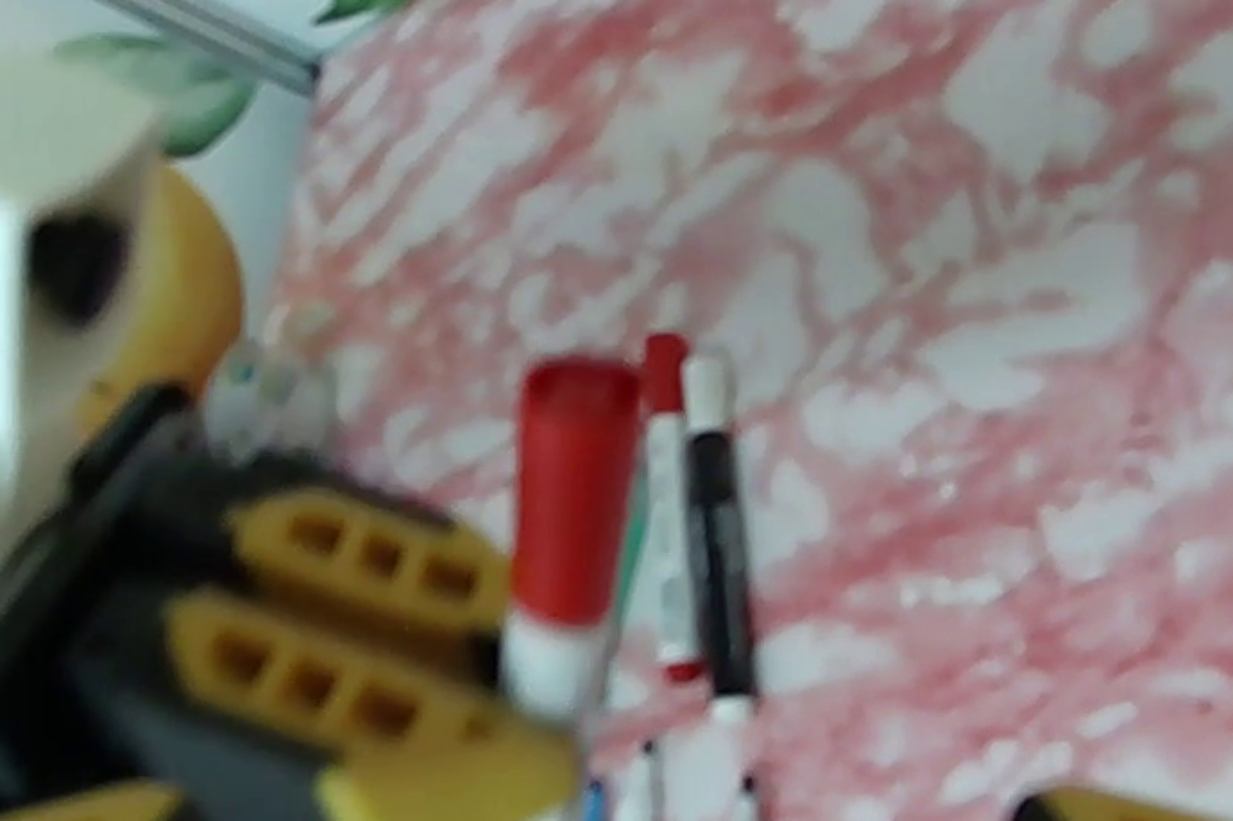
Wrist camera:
Q: The white cap seen at (707, 381) is staying where it is; to get the red cap seen at (580, 406) there, must it go farther from the camera or closer to it?
A: farther
Q: Does the width of the red cap seen at (580, 406) fall short of 3.1 cm?
A: Yes.
